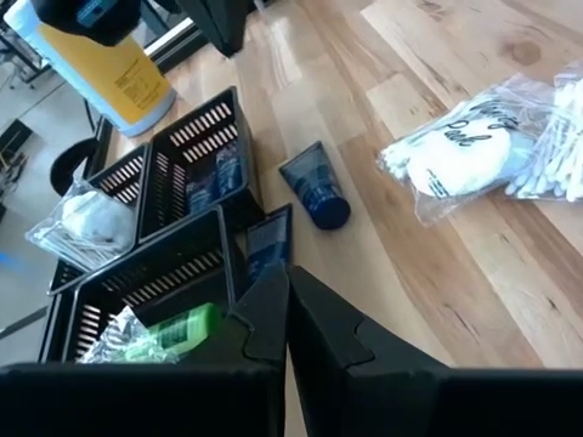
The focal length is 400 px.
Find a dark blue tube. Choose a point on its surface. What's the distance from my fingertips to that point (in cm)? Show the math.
Where the fingertips would meet: at (287, 290), depth: about 11.0 cm
Dark blue tube: at (309, 174), depth: about 31.7 cm
Forward = object depth - fingertip depth = 31.7 - 11.0 = 20.7 cm
Right of the fingertips: about 3.7 cm
Down from the fingertips: about -5.8 cm
Distance = sqrt(forward^2 + right^2 + down^2) = sqrt(20.7^2 + 3.7^2 + (-5.8)^2) = 21.8 cm
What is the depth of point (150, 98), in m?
0.569
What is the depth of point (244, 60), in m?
0.550
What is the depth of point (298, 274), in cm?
9.7
